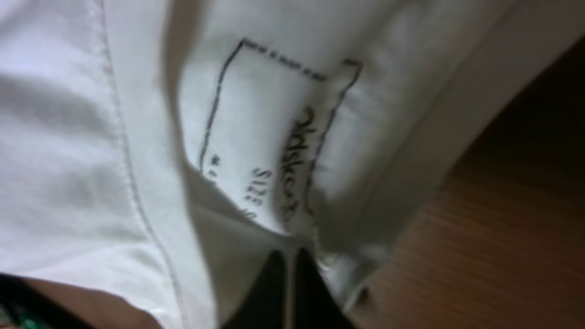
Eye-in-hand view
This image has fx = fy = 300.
Prompt: What lateral offset separates the cloth @ [230, 129] from the gripper's fingertips?
A: right: 0.8 inches B: left: 0.8 inches
Response: B: left: 0.8 inches

Prompt: How far is the cloth @ [230, 129] in front of your fingers, counting only the gripper's forward direction?
A: 1.7 inches B: 1.0 inches
Response: B: 1.0 inches

Prompt: In the wrist cam view, is the cloth @ [230, 129] up or down from where the gripper points, and by how much?
A: up: 1.6 inches B: down: 1.6 inches
Response: A: up: 1.6 inches

